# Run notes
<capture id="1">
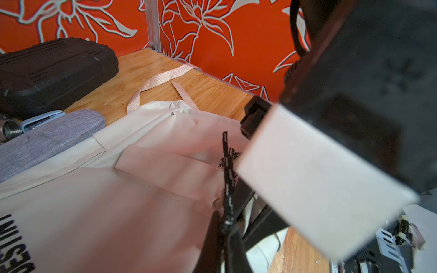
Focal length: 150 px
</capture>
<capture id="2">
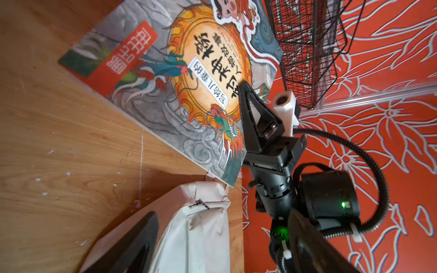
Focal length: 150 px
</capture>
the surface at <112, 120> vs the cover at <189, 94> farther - the surface at <112, 120>
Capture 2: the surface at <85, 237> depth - 21.3 centimetres
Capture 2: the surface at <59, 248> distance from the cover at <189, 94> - 24.6 centimetres
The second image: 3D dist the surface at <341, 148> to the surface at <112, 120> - 83.5 centimetres
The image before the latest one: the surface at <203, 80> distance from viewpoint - 53.7 centimetres
